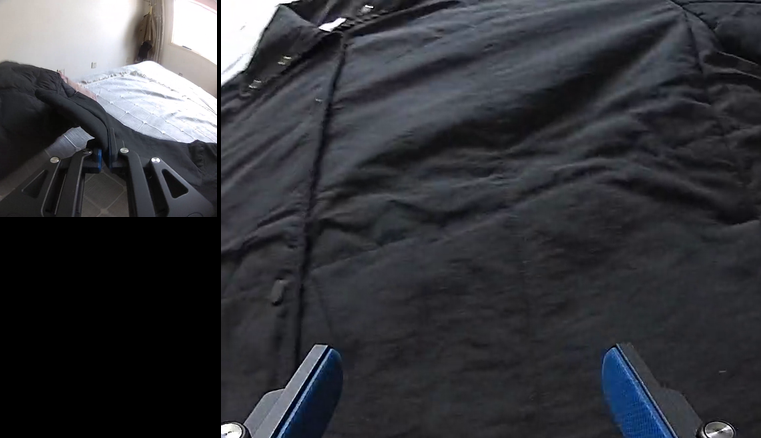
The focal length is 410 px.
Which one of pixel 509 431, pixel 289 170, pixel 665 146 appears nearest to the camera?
pixel 509 431

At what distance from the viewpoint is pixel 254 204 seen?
0.27 metres

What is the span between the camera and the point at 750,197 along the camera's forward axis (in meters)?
0.15

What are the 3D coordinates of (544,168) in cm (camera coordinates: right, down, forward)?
(2.6, -2.5, 20.3)

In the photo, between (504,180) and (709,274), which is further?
(504,180)

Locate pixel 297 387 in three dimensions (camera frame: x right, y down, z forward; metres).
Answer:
(-0.046, 0.040, 0.086)

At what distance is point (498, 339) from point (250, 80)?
432mm

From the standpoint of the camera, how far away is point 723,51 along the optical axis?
199mm

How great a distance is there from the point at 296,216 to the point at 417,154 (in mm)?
89

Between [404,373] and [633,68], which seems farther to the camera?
[633,68]

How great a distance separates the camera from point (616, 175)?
0.18 m

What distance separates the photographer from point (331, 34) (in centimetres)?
37.7

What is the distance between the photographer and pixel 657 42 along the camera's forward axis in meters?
0.21

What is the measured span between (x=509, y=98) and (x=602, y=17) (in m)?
0.09

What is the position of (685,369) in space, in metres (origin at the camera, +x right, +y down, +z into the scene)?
(0.070, 0.053, 0.130)

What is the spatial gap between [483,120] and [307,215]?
125 millimetres

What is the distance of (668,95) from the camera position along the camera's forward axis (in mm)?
194

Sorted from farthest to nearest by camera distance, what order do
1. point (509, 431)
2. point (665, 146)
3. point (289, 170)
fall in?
1. point (289, 170)
2. point (665, 146)
3. point (509, 431)

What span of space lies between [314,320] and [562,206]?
138 millimetres

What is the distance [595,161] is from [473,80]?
0.356 ft

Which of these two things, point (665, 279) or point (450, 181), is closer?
point (665, 279)

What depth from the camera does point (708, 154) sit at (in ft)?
0.56

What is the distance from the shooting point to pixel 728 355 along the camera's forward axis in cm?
12.6
